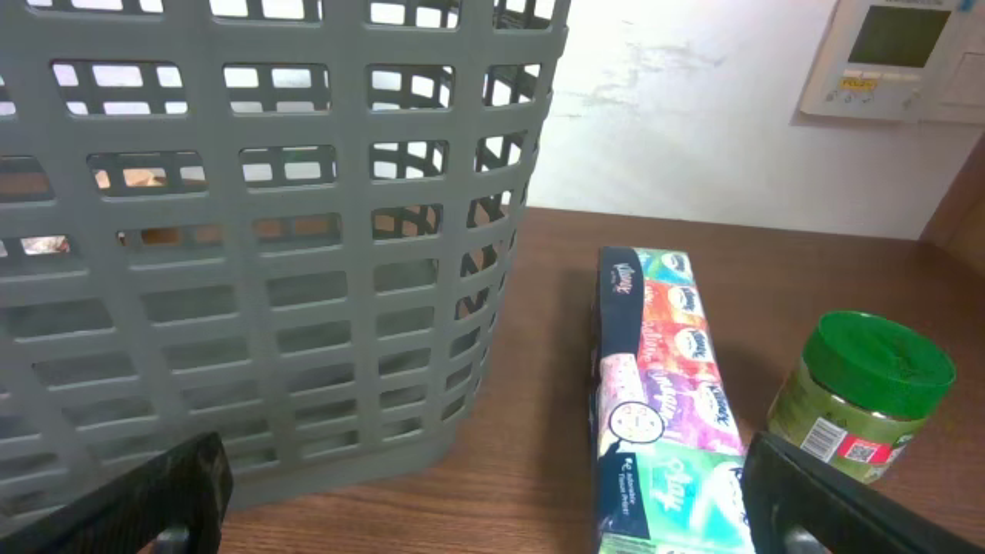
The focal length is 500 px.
Gripper needs to go left or right to reach the tissue box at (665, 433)?
right
Does the green-lidded jar lie closer than 10 centimeters to the tips of the claw? (Y/N)
N
At what distance from the camera does the tissue box appear? In centimeters, please. Just the number.
24.5
